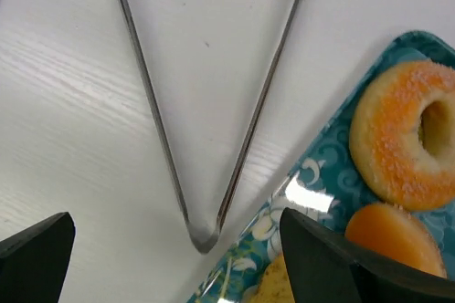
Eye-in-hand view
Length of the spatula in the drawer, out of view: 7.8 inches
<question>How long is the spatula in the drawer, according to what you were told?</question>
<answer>The spatula in the drawer is 7.8 inches long.</answer>
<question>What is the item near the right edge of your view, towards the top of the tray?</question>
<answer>It is a ring-shaped pastry, like a doughnut or bagel, with a sugary-looking topping.</answer>
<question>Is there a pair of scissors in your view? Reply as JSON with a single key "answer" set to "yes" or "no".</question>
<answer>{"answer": "no"}</answer>
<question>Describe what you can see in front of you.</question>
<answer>A pale surface with faint wood grain has a V-shaped piece of bent metal on it, which looks like a pair of tongs. To the right is a teal patterned tray holding a ring-shaped pastry and other orange and yellow food-like items. Two dark gripper fingers reach in from the lower edges of the view.</answer>
<question>How far are the pincers' tips from the orange bun at column 393, row 236? Reply in plain English.</question>
<answer>Straight-line range from the fingertips to the orange bun at column 393, row 236: 14.8 centimeters.</answer>
<question>How far apart sideways are the gripper tips and the sugared doughnut at column 417, row 136, and in what direction? Use a full sentence.</question>
<answer>The lateral move that lines the hand up with the sugared doughnut at column 417, row 136 is 15.2 centimeters right.</answer>
